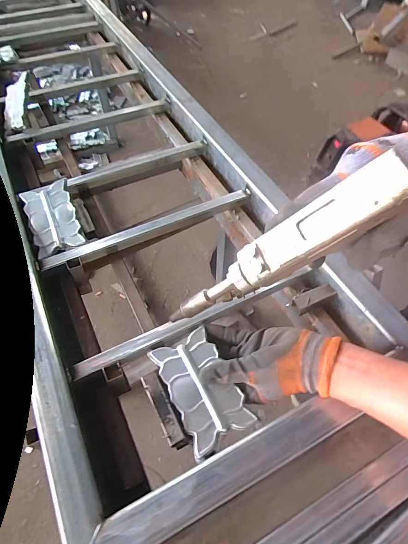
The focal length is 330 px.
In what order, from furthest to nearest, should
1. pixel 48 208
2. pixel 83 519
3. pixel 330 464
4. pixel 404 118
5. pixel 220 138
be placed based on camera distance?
pixel 404 118, pixel 220 138, pixel 48 208, pixel 330 464, pixel 83 519

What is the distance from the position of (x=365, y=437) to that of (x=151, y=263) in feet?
4.064

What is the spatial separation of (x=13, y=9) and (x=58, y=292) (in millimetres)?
1225

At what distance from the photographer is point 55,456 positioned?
33.0 centimetres

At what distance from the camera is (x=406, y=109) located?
155.2 centimetres

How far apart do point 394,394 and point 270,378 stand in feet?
0.389

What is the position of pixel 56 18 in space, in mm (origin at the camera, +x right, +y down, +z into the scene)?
(-484, -831, 1089)

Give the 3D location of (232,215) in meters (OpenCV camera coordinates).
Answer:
(0.051, -0.099, 0.588)

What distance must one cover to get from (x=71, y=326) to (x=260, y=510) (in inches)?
12.45

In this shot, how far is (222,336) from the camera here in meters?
0.439

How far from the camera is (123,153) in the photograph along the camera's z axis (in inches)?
82.94

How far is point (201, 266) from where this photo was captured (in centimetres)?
152.9

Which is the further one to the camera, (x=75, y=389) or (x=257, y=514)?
(x=75, y=389)

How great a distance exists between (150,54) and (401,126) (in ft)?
4.514

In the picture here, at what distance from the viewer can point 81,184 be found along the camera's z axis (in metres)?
0.614

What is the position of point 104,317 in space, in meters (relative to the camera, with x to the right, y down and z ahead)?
(-0.433, 0.200, 1.445)

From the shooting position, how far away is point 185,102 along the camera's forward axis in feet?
2.362

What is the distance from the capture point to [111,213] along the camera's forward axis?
1626mm

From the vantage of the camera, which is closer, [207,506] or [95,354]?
[207,506]

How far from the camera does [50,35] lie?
1.017 m

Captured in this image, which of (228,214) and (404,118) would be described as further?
(404,118)

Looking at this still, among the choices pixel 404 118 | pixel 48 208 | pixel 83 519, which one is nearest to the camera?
pixel 83 519

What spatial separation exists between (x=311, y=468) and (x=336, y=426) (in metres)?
0.051
